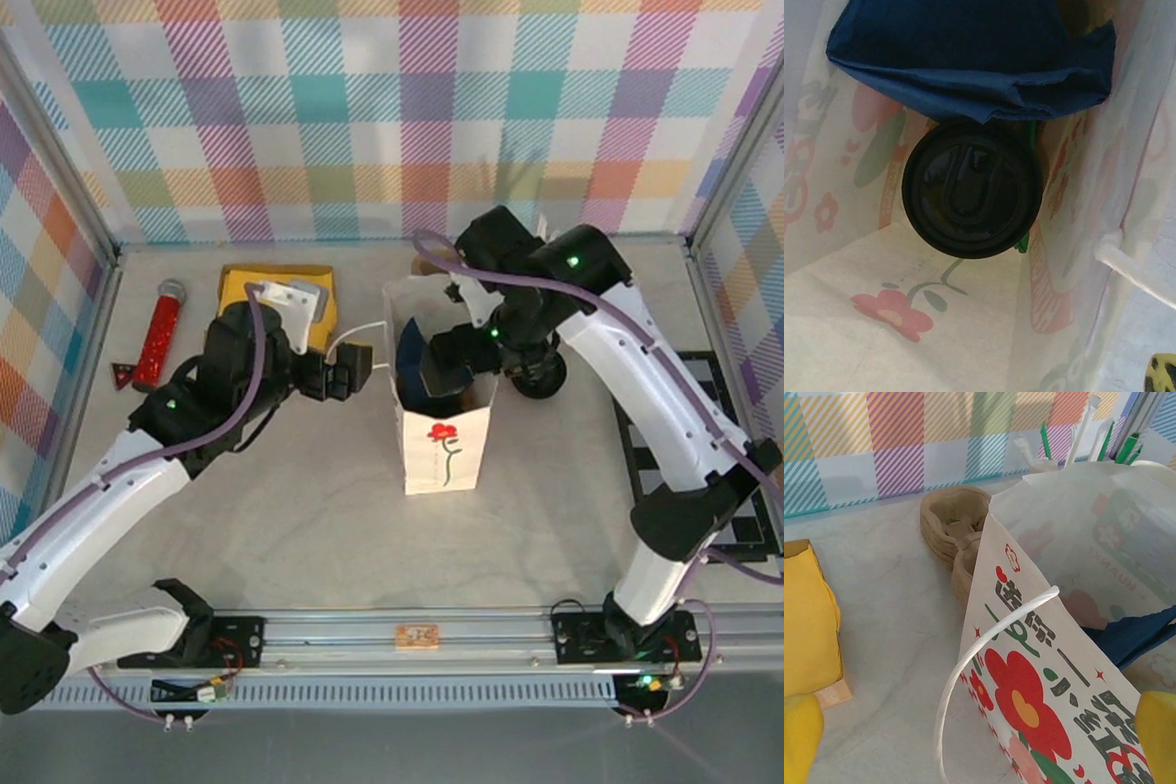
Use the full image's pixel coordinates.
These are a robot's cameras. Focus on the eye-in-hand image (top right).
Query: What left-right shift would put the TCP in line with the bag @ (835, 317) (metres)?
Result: 0.05m to the left
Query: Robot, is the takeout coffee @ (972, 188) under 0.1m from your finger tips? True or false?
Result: false
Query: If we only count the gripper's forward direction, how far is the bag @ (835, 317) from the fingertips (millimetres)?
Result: around 58mm
